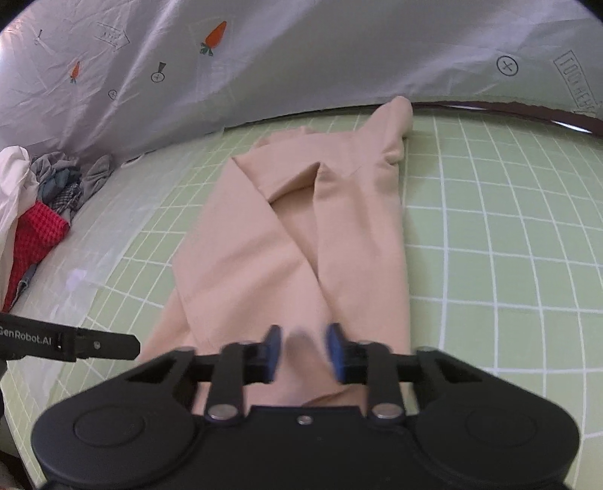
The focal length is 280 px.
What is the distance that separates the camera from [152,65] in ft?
1.197

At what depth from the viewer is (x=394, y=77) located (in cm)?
32.3

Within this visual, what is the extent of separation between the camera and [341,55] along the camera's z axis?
31.8cm

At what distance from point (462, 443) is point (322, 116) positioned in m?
0.468

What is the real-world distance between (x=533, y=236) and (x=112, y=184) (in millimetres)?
781

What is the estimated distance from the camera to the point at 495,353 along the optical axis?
148 mm

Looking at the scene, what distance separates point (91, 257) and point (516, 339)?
55.1 centimetres

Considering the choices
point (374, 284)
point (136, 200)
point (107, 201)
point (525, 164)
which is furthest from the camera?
point (107, 201)

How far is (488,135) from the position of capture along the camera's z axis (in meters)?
0.294

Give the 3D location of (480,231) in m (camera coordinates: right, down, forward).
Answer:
(0.150, -0.025, 0.210)

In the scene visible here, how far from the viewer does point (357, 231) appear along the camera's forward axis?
0.608 ft

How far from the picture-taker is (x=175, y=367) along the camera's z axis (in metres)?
0.072

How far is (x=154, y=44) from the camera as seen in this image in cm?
32.7

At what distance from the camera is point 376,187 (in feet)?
0.753

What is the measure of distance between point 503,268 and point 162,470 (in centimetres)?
23.7

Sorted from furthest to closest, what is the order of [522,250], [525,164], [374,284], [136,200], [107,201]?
1. [107,201]
2. [136,200]
3. [525,164]
4. [522,250]
5. [374,284]

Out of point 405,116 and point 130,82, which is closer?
point 405,116

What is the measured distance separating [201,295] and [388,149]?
0.214 m

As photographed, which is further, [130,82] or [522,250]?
[130,82]

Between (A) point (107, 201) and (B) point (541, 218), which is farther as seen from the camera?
(A) point (107, 201)

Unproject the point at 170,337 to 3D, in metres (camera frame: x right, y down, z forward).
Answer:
(-0.102, 0.057, 0.181)

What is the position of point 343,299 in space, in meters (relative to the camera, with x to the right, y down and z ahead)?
(0.020, 0.023, 0.159)

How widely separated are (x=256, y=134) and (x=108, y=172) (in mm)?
482
